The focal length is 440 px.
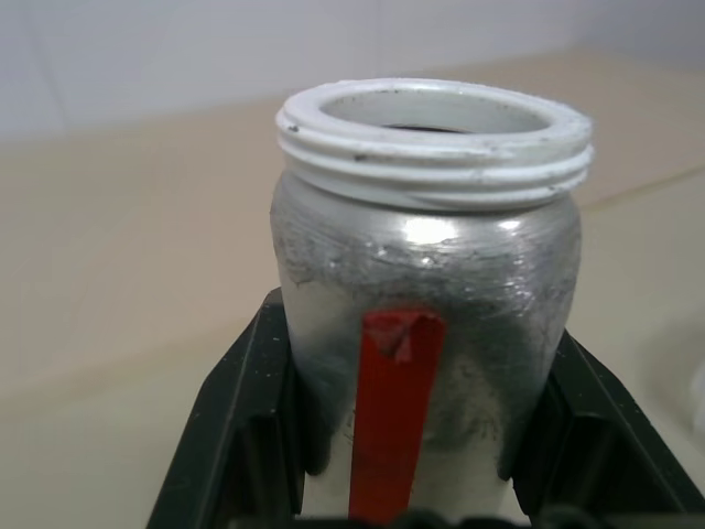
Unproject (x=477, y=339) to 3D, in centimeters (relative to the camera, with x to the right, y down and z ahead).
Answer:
(1.6, 0.9, 5.5)

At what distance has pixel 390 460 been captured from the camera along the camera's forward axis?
0.203 ft

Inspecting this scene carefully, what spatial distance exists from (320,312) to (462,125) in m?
0.040

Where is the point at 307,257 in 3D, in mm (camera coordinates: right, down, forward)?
(-6, -1, 57)

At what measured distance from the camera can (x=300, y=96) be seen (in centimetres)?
6.5

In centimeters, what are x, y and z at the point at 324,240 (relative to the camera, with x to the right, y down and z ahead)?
(-0.4, -0.3, 5.6)

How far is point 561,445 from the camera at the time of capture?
6.3 cm

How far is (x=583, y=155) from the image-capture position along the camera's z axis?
5.6cm

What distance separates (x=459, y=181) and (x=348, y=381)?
1.20 inches

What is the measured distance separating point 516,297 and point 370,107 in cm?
3.9

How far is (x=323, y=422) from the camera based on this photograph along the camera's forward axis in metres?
0.066

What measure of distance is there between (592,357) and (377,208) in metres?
0.045

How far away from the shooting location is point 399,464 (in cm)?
6.2

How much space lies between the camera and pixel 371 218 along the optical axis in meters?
0.054

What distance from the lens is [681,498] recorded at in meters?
0.054

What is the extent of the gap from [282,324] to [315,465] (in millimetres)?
24

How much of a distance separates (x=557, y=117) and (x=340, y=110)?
0.032 meters

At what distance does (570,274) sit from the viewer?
0.199 ft
